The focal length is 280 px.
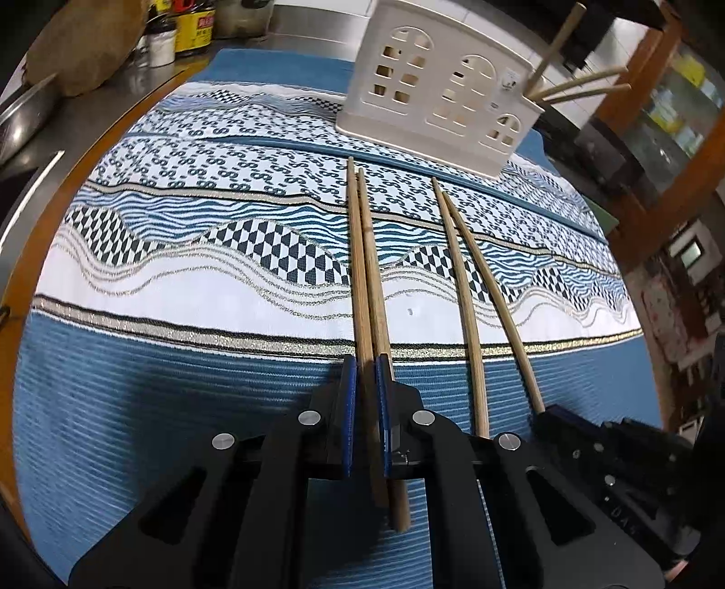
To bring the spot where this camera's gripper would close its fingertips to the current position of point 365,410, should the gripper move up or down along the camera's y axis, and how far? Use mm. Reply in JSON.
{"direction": "down", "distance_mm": 20}

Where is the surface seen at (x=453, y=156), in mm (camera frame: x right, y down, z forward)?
(91, -140, 254)

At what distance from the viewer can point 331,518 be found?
0.092 metres

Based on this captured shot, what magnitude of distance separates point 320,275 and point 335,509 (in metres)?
0.120

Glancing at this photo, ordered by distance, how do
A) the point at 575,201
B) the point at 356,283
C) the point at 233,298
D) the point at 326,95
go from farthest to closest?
the point at 575,201 > the point at 326,95 > the point at 356,283 > the point at 233,298

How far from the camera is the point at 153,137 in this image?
0.163 metres

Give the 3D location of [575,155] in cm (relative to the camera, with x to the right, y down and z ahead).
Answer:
(87.1, -57.0, 80.4)

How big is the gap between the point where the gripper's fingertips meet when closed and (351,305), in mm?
34

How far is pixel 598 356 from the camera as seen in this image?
199 millimetres

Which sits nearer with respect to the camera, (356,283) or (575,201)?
(356,283)

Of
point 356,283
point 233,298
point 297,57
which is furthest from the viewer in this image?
point 297,57

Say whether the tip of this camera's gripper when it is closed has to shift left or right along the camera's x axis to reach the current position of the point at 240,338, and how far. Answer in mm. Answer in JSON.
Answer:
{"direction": "left", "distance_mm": 59}

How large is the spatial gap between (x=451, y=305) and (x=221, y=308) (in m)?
0.133

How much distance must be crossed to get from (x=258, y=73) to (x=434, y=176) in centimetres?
29.7

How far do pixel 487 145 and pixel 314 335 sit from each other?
0.252m

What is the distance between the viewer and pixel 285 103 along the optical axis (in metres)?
0.242

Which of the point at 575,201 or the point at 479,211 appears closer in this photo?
the point at 479,211

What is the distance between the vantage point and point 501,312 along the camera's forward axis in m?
0.179

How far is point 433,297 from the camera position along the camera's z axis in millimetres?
169

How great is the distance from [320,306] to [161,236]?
0.106 meters

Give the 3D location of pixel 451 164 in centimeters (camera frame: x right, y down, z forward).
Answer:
(8.9, -13.3, 25.8)

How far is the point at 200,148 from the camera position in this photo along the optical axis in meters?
0.170

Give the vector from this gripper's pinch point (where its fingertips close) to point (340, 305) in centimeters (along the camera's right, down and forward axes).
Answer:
(-1.3, -2.8, 1.6)

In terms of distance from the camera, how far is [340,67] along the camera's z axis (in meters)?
0.348

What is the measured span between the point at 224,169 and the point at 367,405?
18.0 cm

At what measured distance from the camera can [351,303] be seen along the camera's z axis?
14.9cm

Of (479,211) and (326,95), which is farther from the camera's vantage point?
(326,95)
